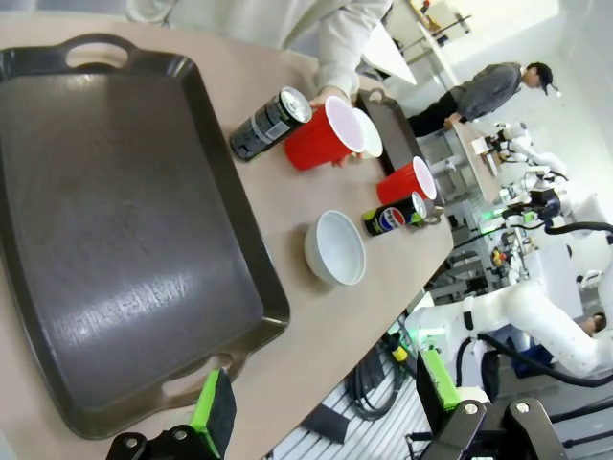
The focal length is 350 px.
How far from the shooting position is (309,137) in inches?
20.84

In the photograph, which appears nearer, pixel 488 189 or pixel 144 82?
pixel 144 82

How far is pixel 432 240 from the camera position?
38.27 inches

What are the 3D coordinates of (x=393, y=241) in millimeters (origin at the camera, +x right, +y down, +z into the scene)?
(217, 8, 782)

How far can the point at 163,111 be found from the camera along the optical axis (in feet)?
1.284

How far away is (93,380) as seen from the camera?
24.5cm

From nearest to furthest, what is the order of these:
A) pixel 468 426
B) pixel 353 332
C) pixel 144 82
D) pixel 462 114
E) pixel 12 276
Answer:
1. pixel 468 426
2. pixel 12 276
3. pixel 144 82
4. pixel 353 332
5. pixel 462 114

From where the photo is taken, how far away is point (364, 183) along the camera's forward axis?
0.753 metres

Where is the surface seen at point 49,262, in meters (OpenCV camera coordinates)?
(-0.214, 0.021, 0.244)

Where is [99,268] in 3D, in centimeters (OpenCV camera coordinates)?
(-18.4, 2.9, 28.3)

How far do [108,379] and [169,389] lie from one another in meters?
0.068

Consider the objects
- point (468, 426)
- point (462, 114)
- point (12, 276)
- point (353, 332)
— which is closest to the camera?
point (468, 426)

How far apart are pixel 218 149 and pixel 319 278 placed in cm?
25.3

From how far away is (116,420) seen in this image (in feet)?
0.820

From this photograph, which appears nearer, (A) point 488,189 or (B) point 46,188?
(B) point 46,188

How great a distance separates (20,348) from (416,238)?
2.873 feet

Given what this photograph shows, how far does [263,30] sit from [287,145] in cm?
25.4

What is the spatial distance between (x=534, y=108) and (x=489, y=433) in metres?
4.576

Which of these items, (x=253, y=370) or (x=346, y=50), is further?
(x=346, y=50)

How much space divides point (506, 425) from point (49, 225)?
33.4 centimetres

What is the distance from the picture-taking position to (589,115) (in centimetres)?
293.9

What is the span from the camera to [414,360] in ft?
3.079

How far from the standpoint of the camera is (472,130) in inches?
96.88
